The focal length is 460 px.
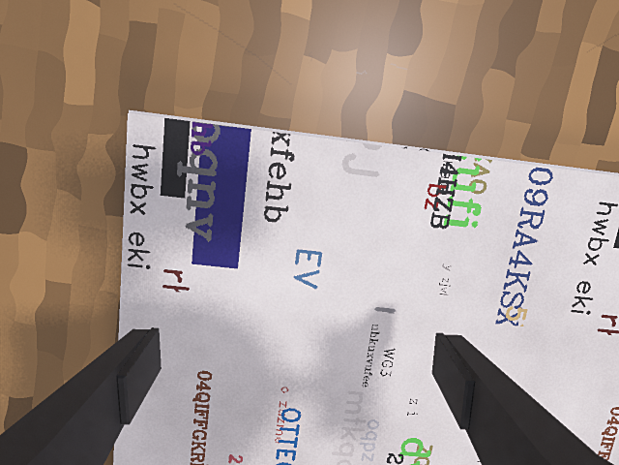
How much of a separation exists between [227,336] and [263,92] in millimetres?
89

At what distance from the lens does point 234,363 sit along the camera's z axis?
0.561ft

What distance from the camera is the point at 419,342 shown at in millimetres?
173

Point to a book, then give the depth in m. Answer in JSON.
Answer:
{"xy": [356, 294], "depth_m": 0.167}

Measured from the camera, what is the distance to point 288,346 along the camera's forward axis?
0.171 meters

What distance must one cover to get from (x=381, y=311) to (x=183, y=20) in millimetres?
124

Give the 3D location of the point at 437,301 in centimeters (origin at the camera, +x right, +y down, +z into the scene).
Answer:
(4.7, 2.6, 17.0)

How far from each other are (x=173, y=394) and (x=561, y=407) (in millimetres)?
152

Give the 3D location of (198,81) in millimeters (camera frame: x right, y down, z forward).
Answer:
(-39, -53, 163)

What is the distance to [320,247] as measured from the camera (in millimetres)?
163

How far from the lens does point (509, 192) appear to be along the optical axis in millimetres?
162

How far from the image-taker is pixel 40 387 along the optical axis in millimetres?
185

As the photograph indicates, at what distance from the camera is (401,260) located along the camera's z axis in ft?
0.543

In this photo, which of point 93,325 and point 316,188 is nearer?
point 316,188

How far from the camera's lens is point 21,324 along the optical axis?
0.586 ft

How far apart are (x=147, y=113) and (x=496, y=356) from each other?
15.4cm
